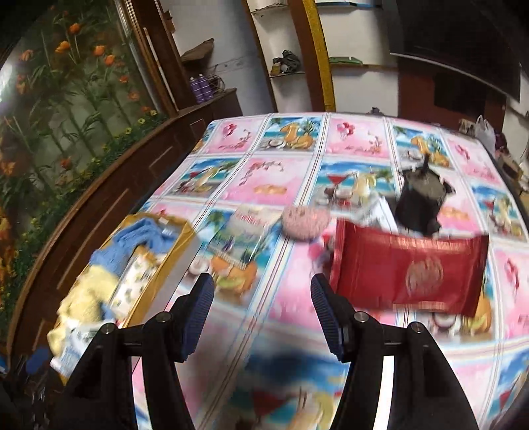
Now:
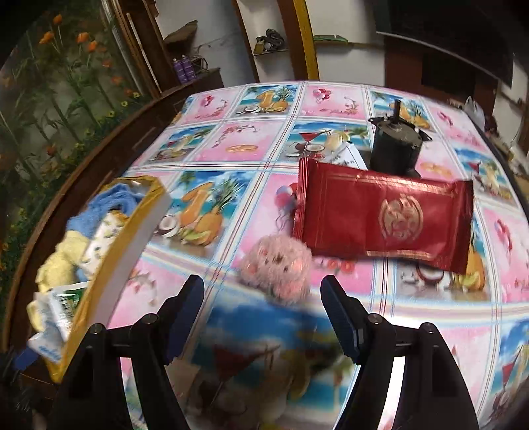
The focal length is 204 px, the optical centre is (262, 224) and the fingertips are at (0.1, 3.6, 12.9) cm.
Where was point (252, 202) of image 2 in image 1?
[286, 251]
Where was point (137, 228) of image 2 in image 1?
[169, 272]
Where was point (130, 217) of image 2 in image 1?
[162, 261]
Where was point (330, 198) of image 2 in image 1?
[365, 261]
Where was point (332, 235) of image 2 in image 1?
[364, 292]
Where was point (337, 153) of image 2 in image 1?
[368, 207]
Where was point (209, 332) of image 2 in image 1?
[246, 376]
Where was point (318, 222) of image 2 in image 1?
[352, 280]
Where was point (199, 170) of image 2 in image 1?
[227, 211]
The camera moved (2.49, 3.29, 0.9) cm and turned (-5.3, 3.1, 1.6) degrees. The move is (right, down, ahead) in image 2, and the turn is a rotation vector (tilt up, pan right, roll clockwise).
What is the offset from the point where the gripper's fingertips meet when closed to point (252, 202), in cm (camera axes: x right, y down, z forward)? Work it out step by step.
Match in image 1: (286, 251)
Lens distortion: small
Corrected for the turn = (286, 251) rotated by (5.3, -3.1, -1.6) degrees = (275, 231)
Shift in y = 231 - 202 = 29 px
Pixels from centre = 231 - 224 = 7 px
Depth = (focal length × move down - pixels from centre × move ahead) / shift = (204 × 3.29 - 7 × 0.9) / 29 = (671.16 - 6.3) / 29 = 664.86 / 29 = 22.9 cm
Right of the camera = (x - centre x) × depth / focal length = (252 - 262) × 22.9 / 204 = -1.1 cm
Down from the camera = (y - centre y) × depth / focal length = (202 - 224) × 22.9 / 204 = -2.5 cm
From the fingertips = (right, down, depth) - fingertips = (-1.1, -2.5, 22.9) - (0.1, 3.6, 12.9) = (-1.2, -6.1, 10.0) cm
Between the fingers? no
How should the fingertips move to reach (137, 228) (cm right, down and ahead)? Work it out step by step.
Match in image 1: (169, 272)
Lens distortion: too large to triangulate
Depth by eye ≈ 19.9 cm
Right of the camera ≈ -14.1 cm
Down from the camera ≈ 0.4 cm
From the fingertips = (right, down, depth) - fingertips = (-14.1, 0.4, 19.9) - (0.1, 3.6, 12.9) = (-14.2, -3.2, 7.0) cm
Between the fingers? no
